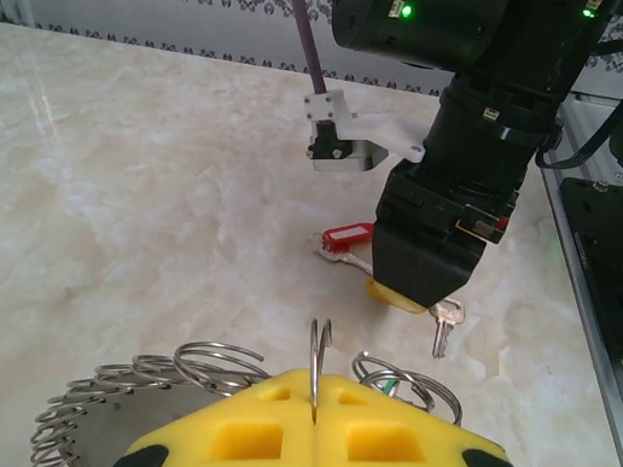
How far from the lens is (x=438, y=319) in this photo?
1.090 ft

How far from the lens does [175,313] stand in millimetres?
321

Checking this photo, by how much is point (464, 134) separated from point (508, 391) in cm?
17.1

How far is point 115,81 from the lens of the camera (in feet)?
1.76

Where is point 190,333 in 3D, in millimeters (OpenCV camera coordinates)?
(-79, 65, 311)

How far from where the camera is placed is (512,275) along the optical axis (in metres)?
0.37

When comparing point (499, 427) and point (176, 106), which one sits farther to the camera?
point (176, 106)

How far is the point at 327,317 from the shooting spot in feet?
1.08

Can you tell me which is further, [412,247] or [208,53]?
[208,53]

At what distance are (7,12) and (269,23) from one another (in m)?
0.39

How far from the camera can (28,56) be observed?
563 mm

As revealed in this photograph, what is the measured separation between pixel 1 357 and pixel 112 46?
1.479 feet

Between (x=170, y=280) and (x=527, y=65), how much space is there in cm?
26.0

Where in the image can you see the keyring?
(348, 237)

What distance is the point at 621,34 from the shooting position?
1.824ft

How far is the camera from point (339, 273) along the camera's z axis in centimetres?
36.0

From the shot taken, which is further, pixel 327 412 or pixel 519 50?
pixel 519 50

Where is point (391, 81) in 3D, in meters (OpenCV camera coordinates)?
(0.110, -0.209, 0.648)
